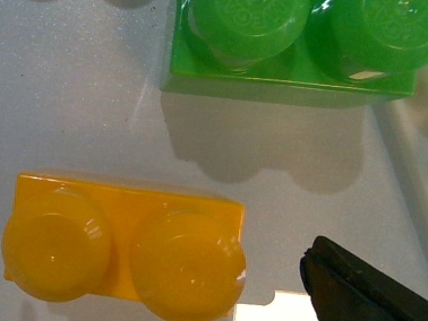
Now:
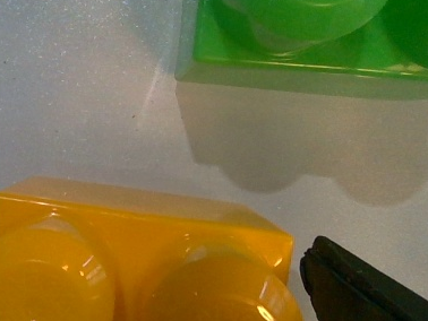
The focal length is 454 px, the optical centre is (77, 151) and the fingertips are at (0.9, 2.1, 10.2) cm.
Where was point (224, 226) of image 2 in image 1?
[195, 198]
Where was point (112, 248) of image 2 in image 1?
[108, 215]
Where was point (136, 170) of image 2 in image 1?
[129, 164]
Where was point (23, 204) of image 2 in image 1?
[40, 181]
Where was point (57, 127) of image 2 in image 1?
[63, 128]
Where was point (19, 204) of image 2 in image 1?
[37, 181]
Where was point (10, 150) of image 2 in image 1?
[25, 147]
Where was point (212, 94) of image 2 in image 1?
[188, 102]
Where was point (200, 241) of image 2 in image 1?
[177, 208]
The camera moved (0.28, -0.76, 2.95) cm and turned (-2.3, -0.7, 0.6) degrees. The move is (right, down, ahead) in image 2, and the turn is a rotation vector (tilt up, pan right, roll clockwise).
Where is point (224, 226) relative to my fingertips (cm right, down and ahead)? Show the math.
In image 1: (195, 198)
Lens distortion: small
Corrected for the turn = (195, 198) rotated by (2.3, 0.7, -0.6) degrees = (201, 179)
Disparity in y = 179 - 226 = -47 px
Pixels from centre = 179 - 151 = 28 px
Depth = (focal length × move down - pixels from centre × move ahead) / disparity = (454 × (-0.76) - 28 × 2.95) / (-47) = (-345.04 - 82.6) / (-47) = -427.64 / (-47) = 9.1 cm
Right of the camera = (x - centre x) × depth / focal length = (224 - 77) × 9.1 / 454 = 2.9 cm
Down from the camera = (y - centre y) × depth / focal length = (226 - 151) × 9.1 / 454 = 1.5 cm
From the fingertips = (right, down, depth) - fingertips = (2.9, 1.5, 9.1) - (0.9, 2.1, 10.2) = (2.0, -0.6, -1.1) cm
Between the fingers? maybe
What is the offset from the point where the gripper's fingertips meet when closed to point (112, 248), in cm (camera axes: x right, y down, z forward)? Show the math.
In image 1: (108, 215)
Lens distortion: small
Corrected for the turn = (108, 215) rotated by (2.3, 0.7, -0.6) degrees = (114, 196)
Disparity in y = 196 - 248 = -52 px
Pixels from centre = 196 - 151 = 45 px
Depth = (focal length × move down - pixels from centre × move ahead) / disparity = (454 × (-0.76) - 45 × 2.95) / (-52) = (-345.04 - 132.75) / (-52) = -477.79 / (-52) = 9.2 cm
Right of the camera = (x - centre x) × depth / focal length = (112 - 77) × 9.2 / 454 = 0.7 cm
Down from the camera = (y - centre y) × depth / focal length = (248 - 151) × 9.2 / 454 = 2.0 cm
From the fingertips = (right, down, depth) - fingertips = (0.7, 2.0, 9.2) - (0.9, 2.1, 10.2) = (-0.2, -0.1, -1.0) cm
Between the fingers? yes
